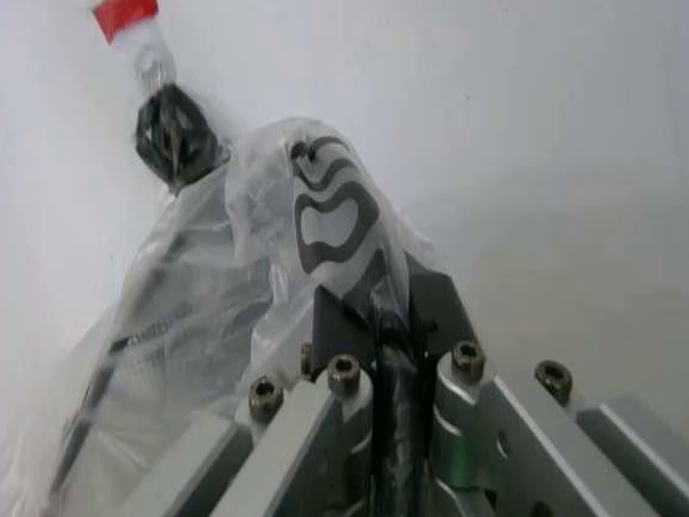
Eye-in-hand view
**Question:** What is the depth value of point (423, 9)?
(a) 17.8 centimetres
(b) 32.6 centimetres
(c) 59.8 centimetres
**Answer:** b

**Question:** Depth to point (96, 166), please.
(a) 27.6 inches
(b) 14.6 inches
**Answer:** b

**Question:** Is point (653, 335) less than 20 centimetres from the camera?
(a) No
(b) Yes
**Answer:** a

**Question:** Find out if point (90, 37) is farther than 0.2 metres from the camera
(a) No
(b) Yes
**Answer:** b

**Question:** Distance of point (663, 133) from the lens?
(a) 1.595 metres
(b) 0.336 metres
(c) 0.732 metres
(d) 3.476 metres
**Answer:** b

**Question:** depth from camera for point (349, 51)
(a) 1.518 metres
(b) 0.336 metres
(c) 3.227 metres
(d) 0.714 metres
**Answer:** b

